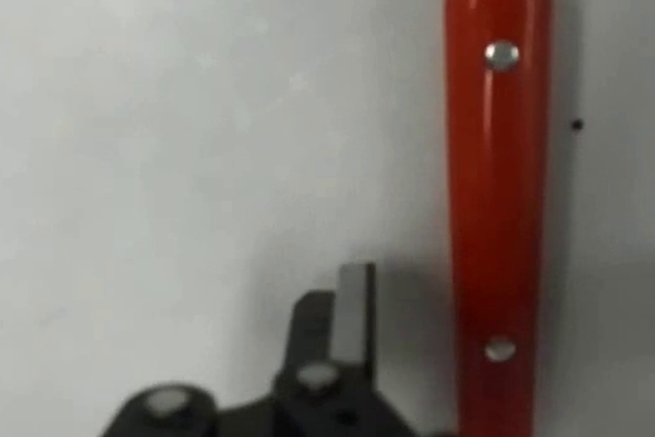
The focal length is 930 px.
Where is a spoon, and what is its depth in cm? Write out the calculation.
Position in the image: (499, 182)
Opposite edges: (448, 216), (544, 216)
Apparent size = 544 - 448 = 96 px
Physical size: about 1.6 cm
Distance = focal length * physical size / apparent size = 930 * 1.6 / 96 = 15.5 cm
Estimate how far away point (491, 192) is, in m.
0.153
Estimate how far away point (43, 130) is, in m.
0.167
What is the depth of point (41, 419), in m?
0.181
